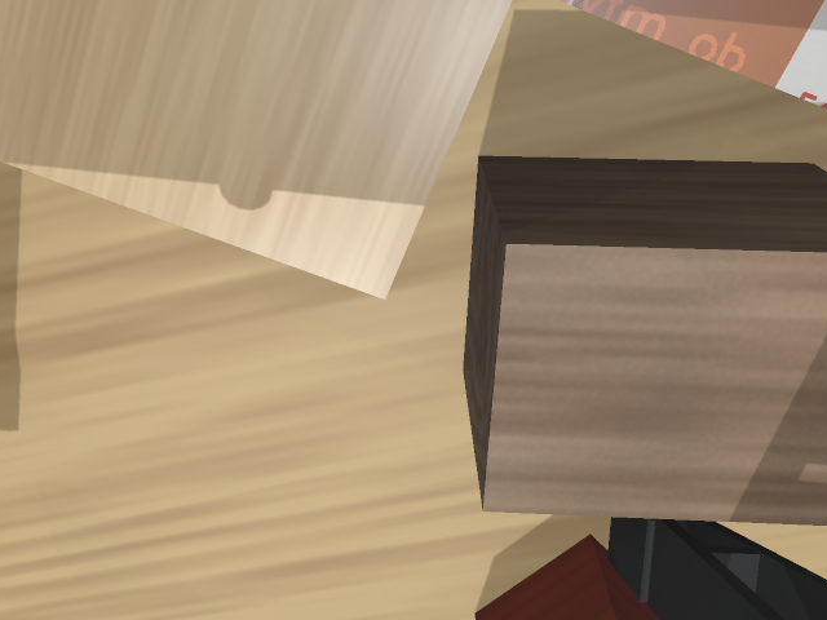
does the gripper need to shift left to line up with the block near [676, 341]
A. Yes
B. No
B

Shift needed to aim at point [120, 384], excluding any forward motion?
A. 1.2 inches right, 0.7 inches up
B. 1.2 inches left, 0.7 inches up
B

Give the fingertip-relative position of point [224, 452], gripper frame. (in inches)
0.5 inches left, 0.2 inches up, 0.5 inches forward

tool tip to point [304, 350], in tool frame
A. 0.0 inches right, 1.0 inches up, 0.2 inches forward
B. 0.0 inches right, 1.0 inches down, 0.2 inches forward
A

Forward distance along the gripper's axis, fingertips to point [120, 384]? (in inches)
0.4 inches

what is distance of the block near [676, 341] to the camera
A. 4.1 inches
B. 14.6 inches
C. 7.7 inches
A

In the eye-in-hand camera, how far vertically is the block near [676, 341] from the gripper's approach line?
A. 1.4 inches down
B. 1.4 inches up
B

